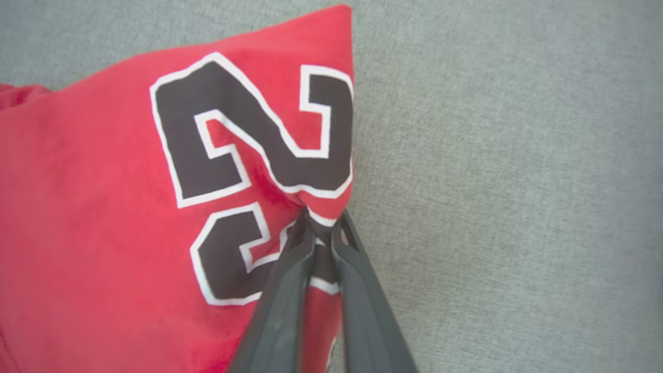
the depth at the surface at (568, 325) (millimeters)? 143 mm
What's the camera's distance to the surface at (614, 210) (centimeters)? 14 cm
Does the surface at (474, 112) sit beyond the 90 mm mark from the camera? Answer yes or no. yes
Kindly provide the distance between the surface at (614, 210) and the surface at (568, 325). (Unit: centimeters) 7 cm
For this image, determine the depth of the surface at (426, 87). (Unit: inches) 6 in
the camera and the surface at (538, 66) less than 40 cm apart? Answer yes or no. yes
